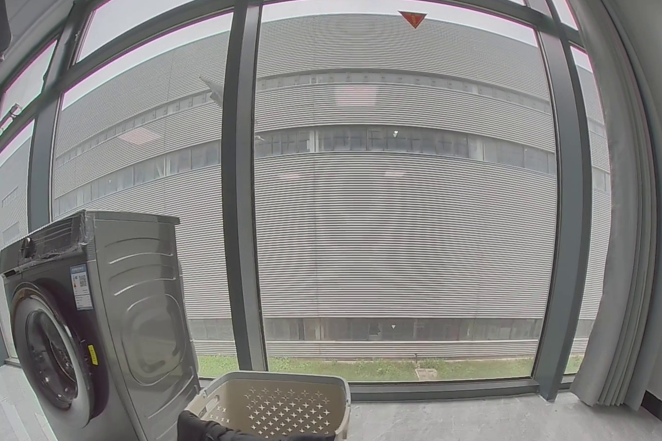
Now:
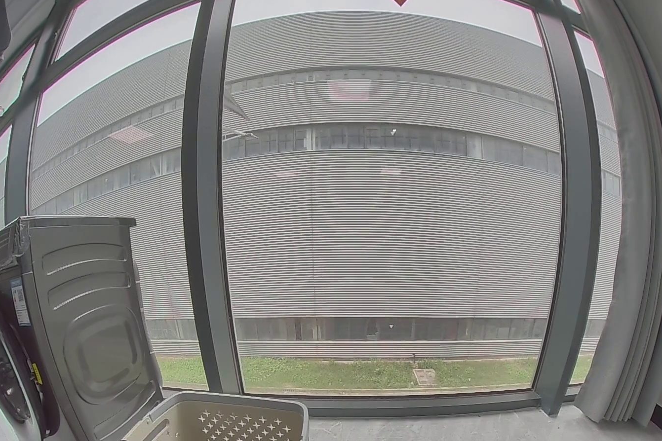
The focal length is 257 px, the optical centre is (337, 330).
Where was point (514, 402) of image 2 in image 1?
[515, 387]
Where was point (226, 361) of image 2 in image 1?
[256, 353]
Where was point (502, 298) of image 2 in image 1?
[502, 294]
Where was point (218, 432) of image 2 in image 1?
[261, 408]
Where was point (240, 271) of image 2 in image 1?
[270, 268]
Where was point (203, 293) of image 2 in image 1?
[240, 287]
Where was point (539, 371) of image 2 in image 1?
[536, 362]
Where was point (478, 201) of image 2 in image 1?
[482, 208]
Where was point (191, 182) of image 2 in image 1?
[230, 187]
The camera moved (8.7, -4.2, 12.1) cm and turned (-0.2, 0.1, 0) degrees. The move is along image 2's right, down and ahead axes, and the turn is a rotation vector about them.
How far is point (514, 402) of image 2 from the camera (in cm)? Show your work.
Same point in image 1: (515, 387)
Lens distortion: too large to triangulate
Depth by eye ≈ 102.9 cm
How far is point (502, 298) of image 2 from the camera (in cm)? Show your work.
Same point in image 1: (502, 294)
Lens distortion: too large to triangulate
Depth by eye ≈ 96.2 cm
